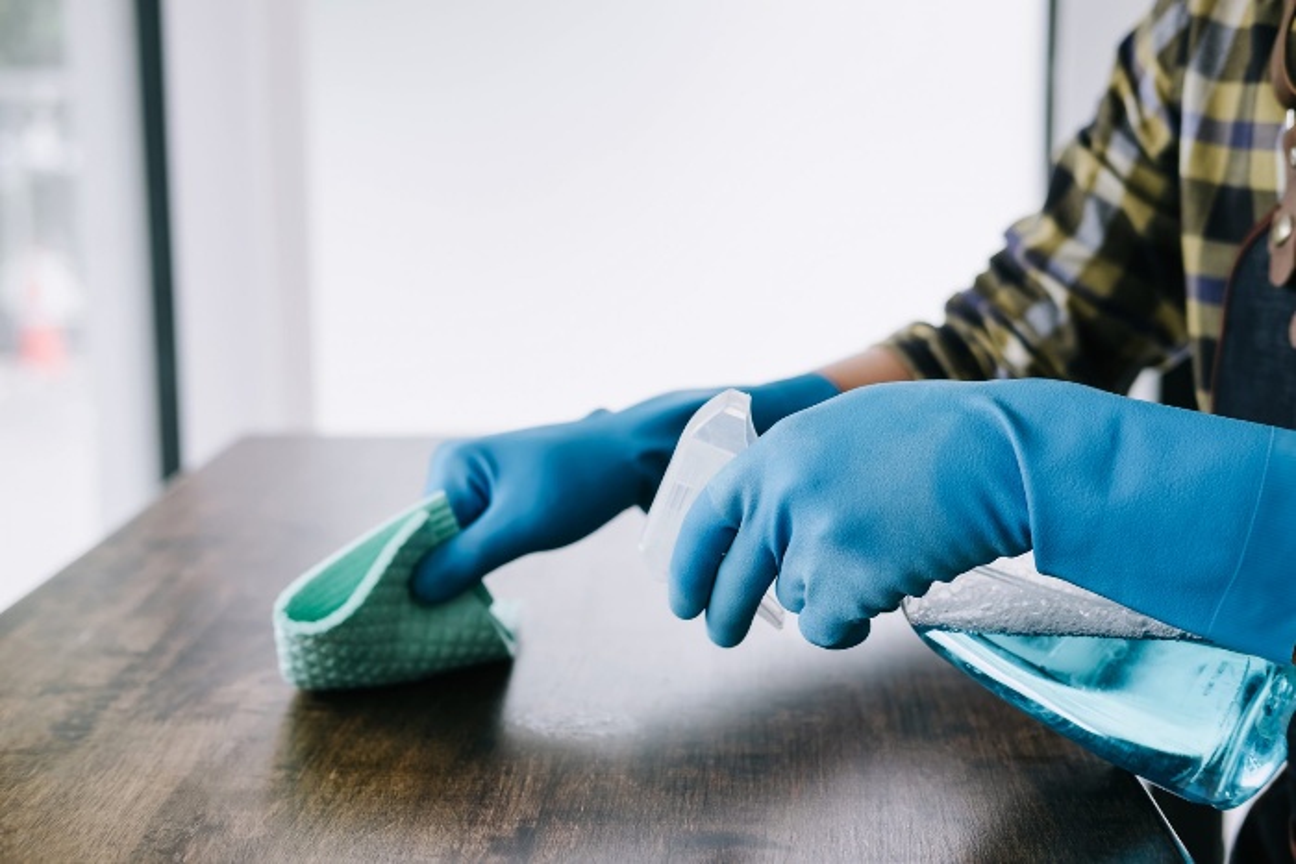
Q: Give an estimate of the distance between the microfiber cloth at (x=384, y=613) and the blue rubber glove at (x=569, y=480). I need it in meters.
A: 0.144 m
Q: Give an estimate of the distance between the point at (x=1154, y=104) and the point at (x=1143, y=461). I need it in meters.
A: 0.477 m
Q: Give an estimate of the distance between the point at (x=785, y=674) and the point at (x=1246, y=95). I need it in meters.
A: 0.497 m
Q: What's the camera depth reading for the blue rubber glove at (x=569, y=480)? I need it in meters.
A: 1.195 m
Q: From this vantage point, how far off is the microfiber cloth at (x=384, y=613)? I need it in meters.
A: 1.115 m
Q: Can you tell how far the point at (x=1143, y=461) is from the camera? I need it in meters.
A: 0.975 m
